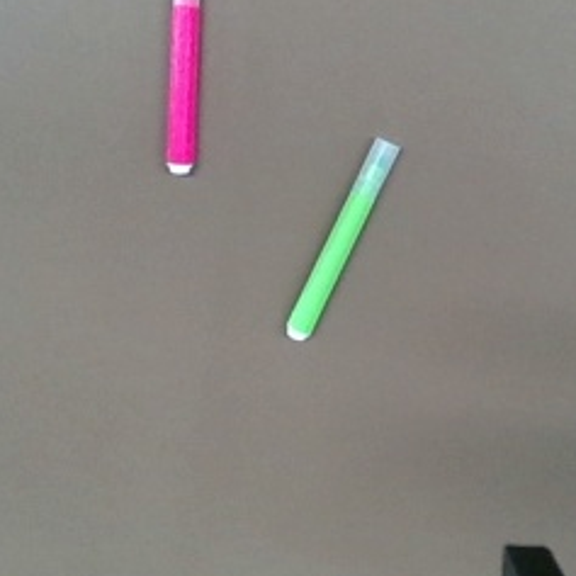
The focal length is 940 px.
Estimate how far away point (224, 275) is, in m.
0.580
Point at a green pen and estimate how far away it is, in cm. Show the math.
Location: (380, 161)
Opposite edges: (293, 339), (389, 142)
Size in the image = √((389 − 293)² + (339 − 142)²) = 219 px
True size ≈ 13.3 cm
Distance from the camera = focal length × true size / size in the image = 940 × 13.3 / 219 = 57.1 cm
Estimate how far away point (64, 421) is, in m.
0.596
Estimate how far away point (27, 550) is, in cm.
61.0
